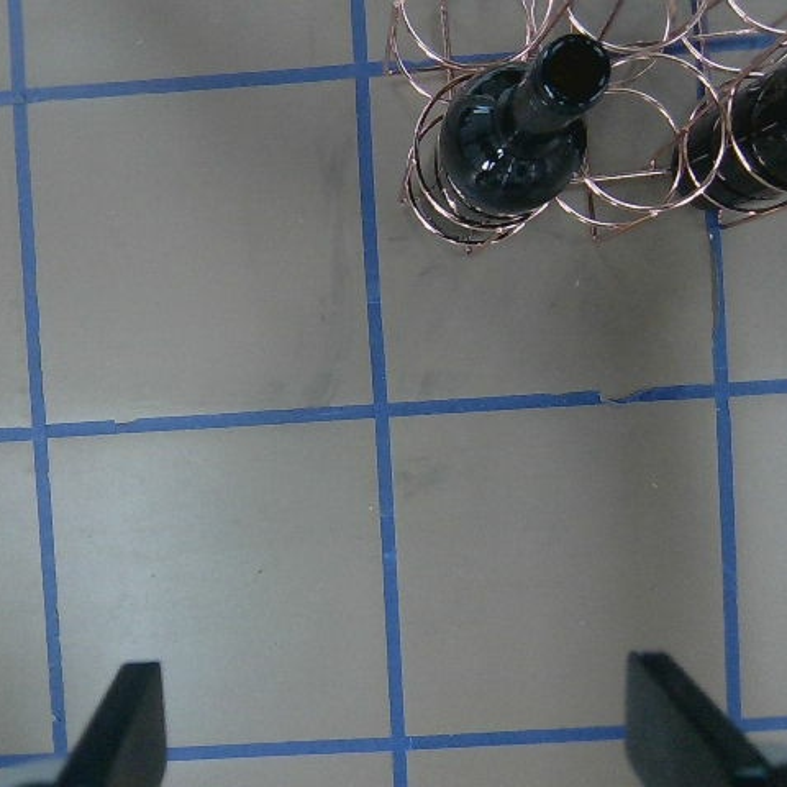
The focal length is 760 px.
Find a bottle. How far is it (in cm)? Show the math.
Pixel: (514, 143)
Edge pixels: (500, 67), (558, 192)
Size in the image = √((558 - 500)² + (192 - 67)²) = 138 px
Physical size ≈ 6.5 cm
Distance = focal length · physical size / size in the image = 760 · 6.5 / 138 = 35.8 cm
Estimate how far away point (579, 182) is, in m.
0.526
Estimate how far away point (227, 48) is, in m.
0.531
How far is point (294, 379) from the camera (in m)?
0.537
